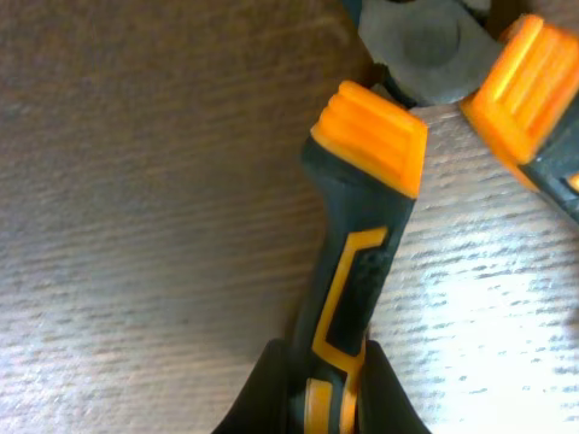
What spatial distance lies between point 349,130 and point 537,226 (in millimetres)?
53

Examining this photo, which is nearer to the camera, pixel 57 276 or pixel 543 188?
pixel 543 188

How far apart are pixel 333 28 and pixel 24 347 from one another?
10.8 centimetres

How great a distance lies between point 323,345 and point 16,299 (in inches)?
3.08

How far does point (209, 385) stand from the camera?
0.11m

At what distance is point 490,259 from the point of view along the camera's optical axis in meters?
0.09

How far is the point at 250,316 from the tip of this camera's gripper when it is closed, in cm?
2.0

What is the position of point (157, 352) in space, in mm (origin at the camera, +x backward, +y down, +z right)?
(-104, 35, -34)

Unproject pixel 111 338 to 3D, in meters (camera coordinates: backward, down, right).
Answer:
(-0.103, 0.031, -0.045)

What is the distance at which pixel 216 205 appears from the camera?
0.289 ft

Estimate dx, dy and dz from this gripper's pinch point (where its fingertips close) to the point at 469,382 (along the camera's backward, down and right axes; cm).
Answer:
(-0.6, 1.0, 4.1)

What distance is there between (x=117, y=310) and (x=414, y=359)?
76mm

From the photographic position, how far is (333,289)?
0.07m

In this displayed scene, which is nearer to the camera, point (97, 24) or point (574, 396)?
point (97, 24)

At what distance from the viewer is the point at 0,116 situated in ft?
0.28

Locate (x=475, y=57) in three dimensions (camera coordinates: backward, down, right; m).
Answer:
(-0.060, -0.025, 0.030)

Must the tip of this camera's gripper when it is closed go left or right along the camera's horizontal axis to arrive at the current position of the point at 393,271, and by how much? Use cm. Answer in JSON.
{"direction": "right", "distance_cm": 1.7}

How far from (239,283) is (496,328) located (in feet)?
0.21

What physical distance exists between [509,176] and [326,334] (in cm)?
5.2

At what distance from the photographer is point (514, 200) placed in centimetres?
8.3

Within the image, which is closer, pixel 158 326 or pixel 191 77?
pixel 191 77

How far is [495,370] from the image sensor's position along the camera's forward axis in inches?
3.88

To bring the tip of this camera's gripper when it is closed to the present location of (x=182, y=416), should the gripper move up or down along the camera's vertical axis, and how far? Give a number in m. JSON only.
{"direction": "down", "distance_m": 0.021}

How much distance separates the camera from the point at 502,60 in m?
0.06

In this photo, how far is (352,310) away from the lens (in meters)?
0.07
